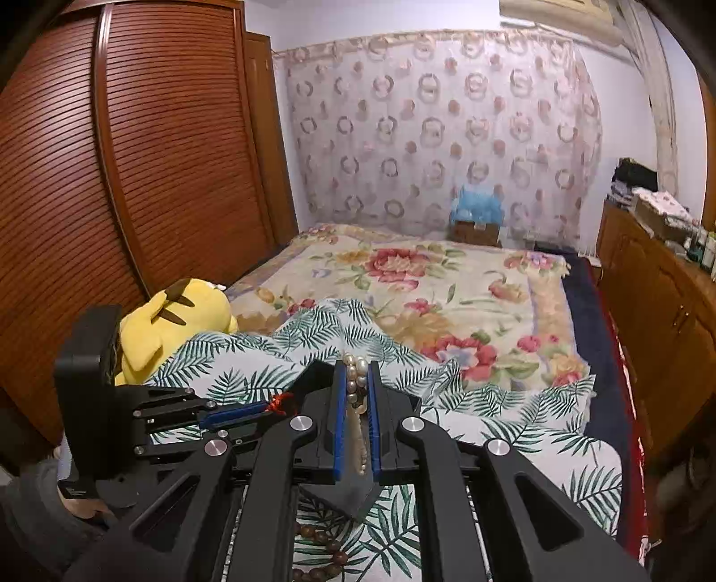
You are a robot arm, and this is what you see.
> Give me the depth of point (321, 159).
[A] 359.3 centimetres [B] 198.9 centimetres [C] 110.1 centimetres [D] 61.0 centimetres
[B] 198.9 centimetres
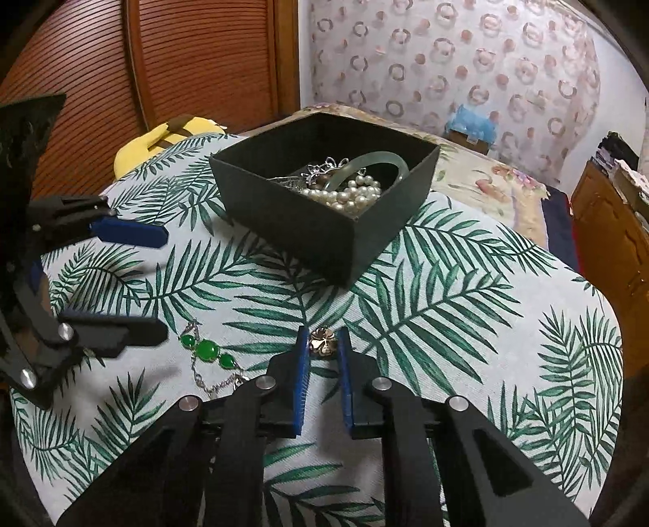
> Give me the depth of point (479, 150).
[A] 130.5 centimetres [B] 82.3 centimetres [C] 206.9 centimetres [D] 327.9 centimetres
[A] 130.5 centimetres
